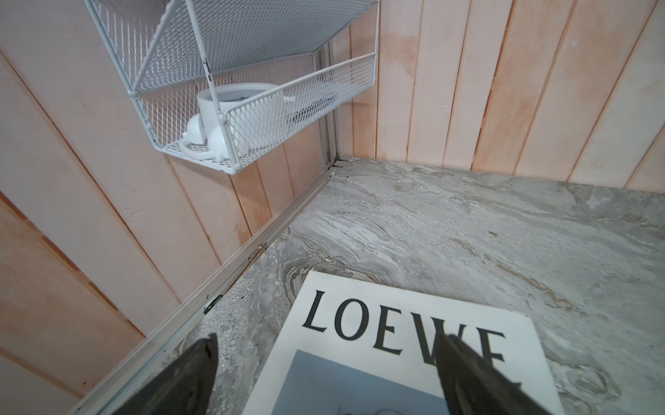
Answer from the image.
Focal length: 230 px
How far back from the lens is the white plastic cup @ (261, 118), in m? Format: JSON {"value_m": 0.191}
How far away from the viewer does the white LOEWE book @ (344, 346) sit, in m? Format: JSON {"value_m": 0.157}
